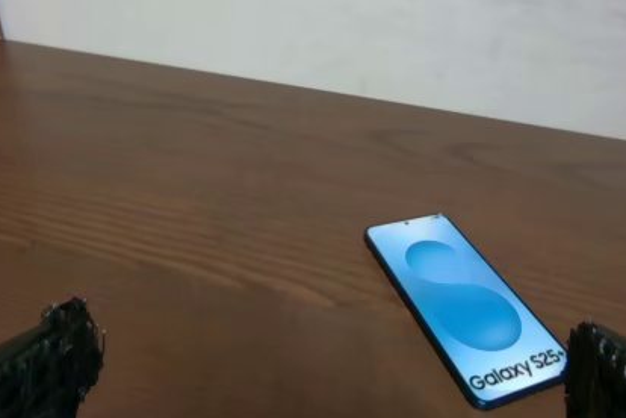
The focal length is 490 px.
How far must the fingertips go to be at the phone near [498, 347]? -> 23.7 cm
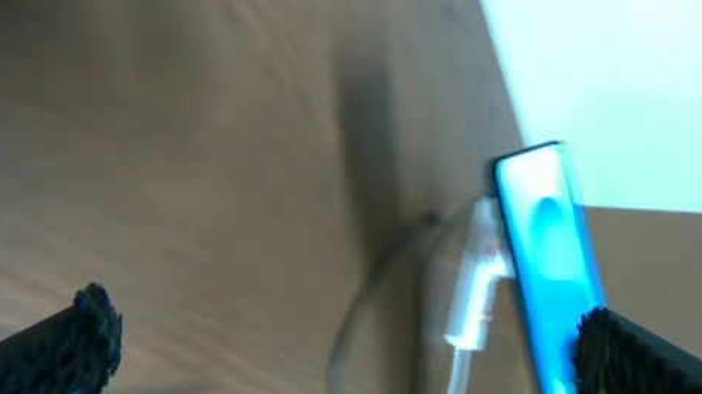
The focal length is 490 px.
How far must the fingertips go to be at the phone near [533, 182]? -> 18.4 cm
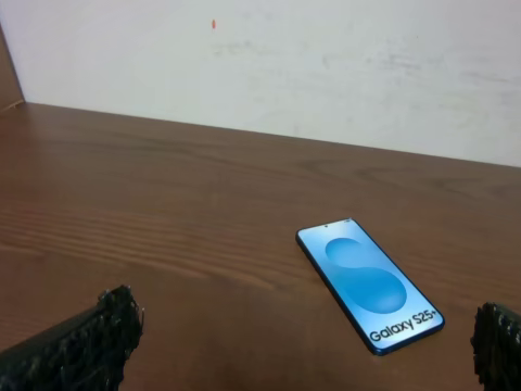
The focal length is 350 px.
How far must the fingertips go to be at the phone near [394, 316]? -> 22.7 cm
